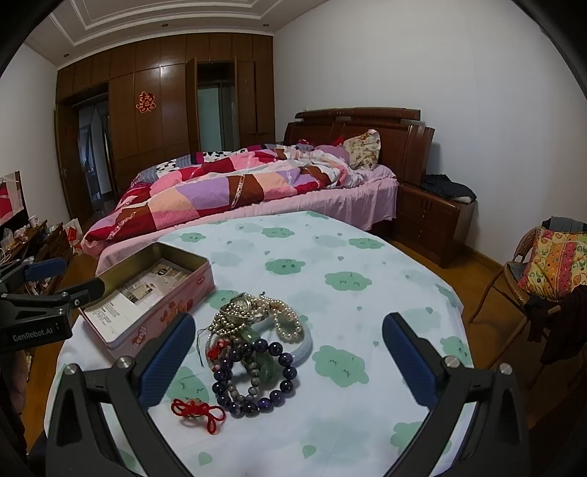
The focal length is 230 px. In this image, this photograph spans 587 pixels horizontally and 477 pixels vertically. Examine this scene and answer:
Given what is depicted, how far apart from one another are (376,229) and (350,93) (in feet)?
5.156

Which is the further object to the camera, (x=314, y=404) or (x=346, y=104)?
(x=346, y=104)

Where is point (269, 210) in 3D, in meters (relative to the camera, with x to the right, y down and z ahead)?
(-0.081, -0.196, 1.092)

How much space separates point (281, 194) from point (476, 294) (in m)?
1.386

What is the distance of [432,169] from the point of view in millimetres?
1491

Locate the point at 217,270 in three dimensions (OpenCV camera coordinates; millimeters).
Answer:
(-120, 35, 374)

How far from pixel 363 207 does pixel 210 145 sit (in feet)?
11.127

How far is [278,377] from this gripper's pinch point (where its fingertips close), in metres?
0.118

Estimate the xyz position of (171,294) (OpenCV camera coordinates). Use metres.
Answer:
(-0.146, 0.056, 0.254)

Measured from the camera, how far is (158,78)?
6.888 ft

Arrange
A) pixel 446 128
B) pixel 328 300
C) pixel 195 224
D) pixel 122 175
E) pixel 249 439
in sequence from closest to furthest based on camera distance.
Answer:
pixel 249 439, pixel 328 300, pixel 195 224, pixel 446 128, pixel 122 175

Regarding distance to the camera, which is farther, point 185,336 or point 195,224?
point 195,224

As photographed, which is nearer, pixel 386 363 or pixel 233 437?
pixel 233 437

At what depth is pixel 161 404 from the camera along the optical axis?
161 millimetres

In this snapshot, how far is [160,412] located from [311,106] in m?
3.165

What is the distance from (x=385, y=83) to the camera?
1.524 m

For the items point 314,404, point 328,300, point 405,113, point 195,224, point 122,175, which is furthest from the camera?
point 122,175

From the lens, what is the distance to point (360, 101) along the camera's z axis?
1.851 m

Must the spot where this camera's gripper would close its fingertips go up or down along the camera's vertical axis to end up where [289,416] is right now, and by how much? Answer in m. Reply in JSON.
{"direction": "down", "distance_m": 0.113}

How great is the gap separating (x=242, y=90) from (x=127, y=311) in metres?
3.609

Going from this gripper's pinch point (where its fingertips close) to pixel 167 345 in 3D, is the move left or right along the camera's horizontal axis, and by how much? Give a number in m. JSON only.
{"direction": "left", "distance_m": 0.049}

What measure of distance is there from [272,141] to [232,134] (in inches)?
27.89

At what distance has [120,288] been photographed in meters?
0.309

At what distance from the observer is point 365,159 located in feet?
5.102

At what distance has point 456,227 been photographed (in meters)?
1.146

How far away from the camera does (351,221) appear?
1360mm

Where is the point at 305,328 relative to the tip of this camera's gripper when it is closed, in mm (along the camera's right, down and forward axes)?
(20, 53, 117)
